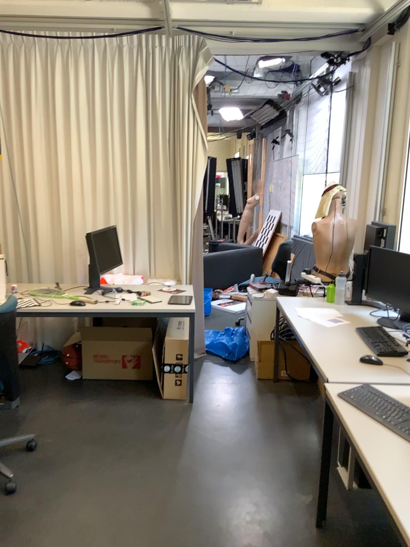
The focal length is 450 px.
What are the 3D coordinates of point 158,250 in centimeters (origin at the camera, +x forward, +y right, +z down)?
(441, -45, -17)

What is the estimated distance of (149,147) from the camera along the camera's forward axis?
4.11 meters

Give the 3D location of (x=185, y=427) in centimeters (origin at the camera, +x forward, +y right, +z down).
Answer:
(305, -12, 107)

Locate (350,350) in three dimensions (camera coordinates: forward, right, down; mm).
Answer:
(2484, 799, 453)

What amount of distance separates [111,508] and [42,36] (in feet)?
11.7

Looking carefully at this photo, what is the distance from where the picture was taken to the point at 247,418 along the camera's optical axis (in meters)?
3.17

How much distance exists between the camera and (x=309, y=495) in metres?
2.39

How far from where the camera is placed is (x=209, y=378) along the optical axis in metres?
3.83

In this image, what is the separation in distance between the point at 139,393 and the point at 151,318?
60cm

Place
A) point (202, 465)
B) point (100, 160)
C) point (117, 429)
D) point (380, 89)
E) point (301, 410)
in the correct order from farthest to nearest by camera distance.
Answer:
point (100, 160), point (380, 89), point (301, 410), point (117, 429), point (202, 465)

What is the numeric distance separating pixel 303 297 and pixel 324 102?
2336 millimetres

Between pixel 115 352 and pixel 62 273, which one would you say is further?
pixel 62 273

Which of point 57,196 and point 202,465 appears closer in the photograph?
point 202,465

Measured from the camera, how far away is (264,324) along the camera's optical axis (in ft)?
13.6

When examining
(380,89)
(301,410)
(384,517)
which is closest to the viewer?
(384,517)

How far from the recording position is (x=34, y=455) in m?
2.68

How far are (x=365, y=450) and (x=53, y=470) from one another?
1801mm

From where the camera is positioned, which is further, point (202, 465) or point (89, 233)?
point (89, 233)

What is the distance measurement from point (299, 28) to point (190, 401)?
3.14 m

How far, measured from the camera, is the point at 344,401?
75.3 inches

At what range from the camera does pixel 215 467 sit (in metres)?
2.61

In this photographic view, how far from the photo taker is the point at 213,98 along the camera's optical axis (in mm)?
4746

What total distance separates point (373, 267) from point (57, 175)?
2766 millimetres
